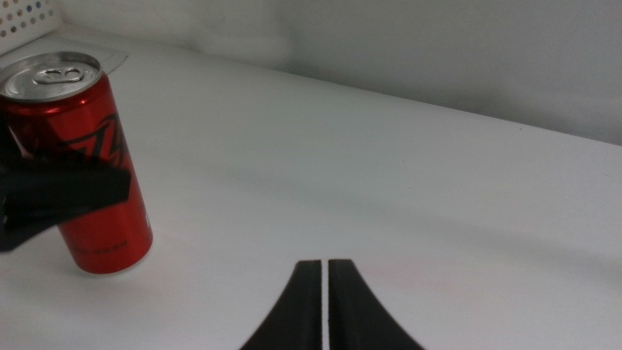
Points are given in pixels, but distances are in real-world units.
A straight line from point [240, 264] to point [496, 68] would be 0.372 m long.
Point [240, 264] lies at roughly 0.328 m from the camera.
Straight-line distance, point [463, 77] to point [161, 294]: 0.412 m.
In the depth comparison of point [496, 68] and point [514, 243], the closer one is point [514, 243].
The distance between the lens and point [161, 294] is 0.304 m.
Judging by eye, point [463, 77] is 0.523 m from the camera.
